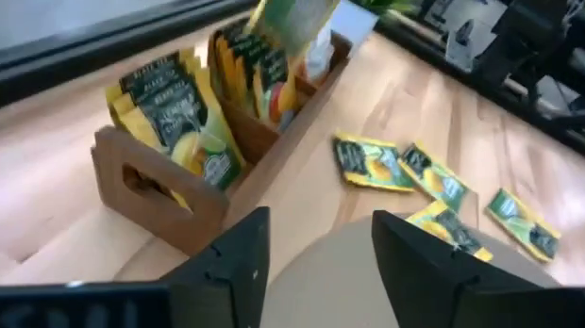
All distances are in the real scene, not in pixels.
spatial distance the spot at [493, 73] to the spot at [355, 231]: 45 cm
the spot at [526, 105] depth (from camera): 51 cm
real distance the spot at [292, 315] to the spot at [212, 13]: 33 cm
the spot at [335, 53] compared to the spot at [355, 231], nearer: the spot at [355, 231]
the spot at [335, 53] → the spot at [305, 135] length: 10 cm
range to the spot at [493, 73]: 51 cm
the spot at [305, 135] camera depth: 29 cm
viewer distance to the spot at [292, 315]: 18 cm
